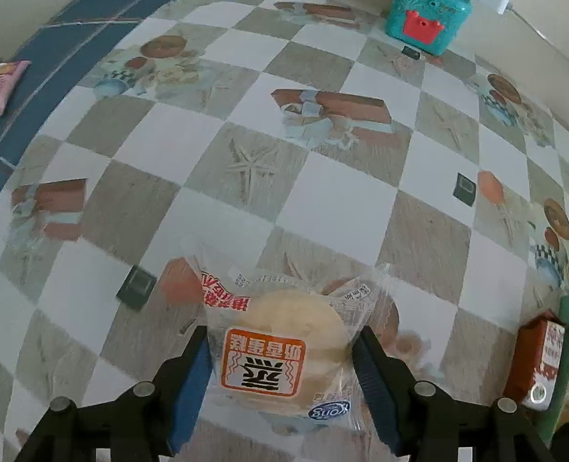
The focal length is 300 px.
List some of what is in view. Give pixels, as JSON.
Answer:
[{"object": "clear-wrapped steamed cake", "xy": [287, 354]}, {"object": "teal tin", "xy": [427, 16]}]

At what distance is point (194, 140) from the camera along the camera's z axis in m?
0.20

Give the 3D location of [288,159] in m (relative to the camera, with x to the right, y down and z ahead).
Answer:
(0.002, -0.049, 0.197)

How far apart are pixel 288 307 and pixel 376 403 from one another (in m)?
0.05

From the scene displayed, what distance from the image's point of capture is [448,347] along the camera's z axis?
159 mm

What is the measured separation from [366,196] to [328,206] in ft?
0.09

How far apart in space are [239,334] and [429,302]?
128mm

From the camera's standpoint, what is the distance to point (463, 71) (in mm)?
261

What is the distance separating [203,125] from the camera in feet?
0.67

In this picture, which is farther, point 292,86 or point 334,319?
point 292,86

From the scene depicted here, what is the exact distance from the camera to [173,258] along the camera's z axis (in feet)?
0.55

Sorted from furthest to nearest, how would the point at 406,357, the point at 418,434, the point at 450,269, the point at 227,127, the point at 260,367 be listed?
1. the point at 227,127
2. the point at 450,269
3. the point at 406,357
4. the point at 260,367
5. the point at 418,434

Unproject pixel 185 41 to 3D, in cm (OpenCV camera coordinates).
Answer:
(-9.7, -19.3, 24.2)

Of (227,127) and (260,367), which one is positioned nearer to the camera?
(260,367)

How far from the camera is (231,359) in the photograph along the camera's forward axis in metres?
0.10

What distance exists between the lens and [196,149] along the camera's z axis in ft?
0.64

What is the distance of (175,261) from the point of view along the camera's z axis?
168 millimetres

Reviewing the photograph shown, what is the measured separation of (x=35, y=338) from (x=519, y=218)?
0.39m
